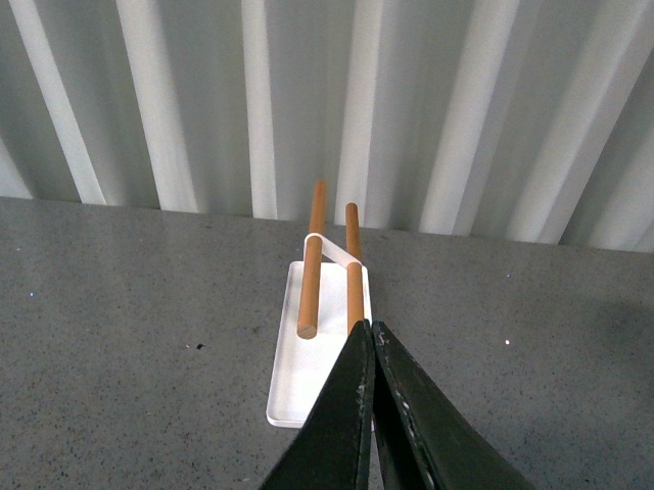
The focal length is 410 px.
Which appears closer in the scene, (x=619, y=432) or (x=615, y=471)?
(x=615, y=471)

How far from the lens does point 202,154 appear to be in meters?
0.645

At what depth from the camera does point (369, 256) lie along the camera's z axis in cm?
61.7

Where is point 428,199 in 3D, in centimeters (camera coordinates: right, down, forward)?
(16.6, -8.4, 66.2)

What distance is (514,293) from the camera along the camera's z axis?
1.843 ft

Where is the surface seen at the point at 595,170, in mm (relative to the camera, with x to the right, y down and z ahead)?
(423, -126, 636)

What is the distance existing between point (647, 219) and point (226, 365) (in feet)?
2.217

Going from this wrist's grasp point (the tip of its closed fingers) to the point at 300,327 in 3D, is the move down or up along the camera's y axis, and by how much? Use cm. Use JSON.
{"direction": "down", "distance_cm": 3.4}

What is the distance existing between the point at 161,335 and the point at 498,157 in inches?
21.26

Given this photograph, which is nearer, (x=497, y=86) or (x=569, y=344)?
(x=569, y=344)

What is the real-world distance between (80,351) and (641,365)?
2.061 ft

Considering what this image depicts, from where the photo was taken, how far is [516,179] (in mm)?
661

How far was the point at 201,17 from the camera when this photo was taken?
53.7 centimetres

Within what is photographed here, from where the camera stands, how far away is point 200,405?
387 mm

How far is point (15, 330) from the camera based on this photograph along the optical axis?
0.455 m

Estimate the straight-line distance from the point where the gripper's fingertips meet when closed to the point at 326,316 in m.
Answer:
0.400

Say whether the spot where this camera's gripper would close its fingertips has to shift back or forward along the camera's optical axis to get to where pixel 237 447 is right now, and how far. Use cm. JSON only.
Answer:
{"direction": "forward", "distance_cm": 25.4}

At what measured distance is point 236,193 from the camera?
70.6 cm

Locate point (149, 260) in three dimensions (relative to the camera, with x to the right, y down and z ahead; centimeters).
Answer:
(-24.9, 1.4, 57.3)

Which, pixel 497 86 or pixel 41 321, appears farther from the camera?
pixel 497 86

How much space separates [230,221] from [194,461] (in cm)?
40.8

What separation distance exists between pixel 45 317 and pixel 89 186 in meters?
0.279

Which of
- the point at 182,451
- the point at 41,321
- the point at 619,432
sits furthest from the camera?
the point at 41,321

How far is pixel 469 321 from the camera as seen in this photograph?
1.674ft

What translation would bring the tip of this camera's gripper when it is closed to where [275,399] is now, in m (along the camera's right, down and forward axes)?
(-0.059, 0.123, 0.294)

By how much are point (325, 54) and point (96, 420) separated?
508 mm

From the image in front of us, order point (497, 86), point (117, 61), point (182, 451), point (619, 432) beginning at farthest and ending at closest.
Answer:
point (117, 61)
point (497, 86)
point (619, 432)
point (182, 451)
